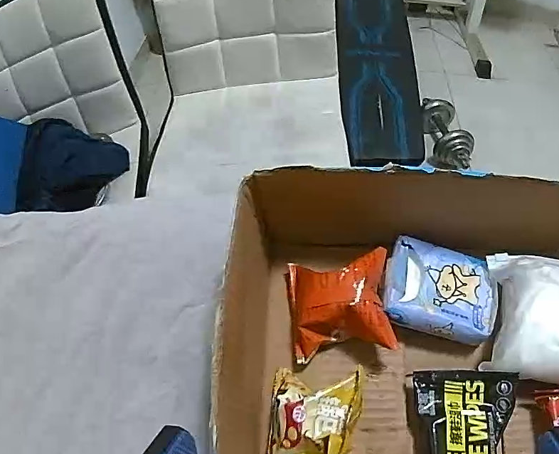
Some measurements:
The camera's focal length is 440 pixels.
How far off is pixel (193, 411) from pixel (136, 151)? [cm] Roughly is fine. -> 75 cm
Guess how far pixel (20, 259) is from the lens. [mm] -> 453 mm
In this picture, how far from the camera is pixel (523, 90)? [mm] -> 1571 mm
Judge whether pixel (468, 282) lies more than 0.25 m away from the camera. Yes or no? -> yes
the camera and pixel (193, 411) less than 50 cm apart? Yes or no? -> yes
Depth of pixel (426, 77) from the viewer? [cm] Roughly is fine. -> 163 cm
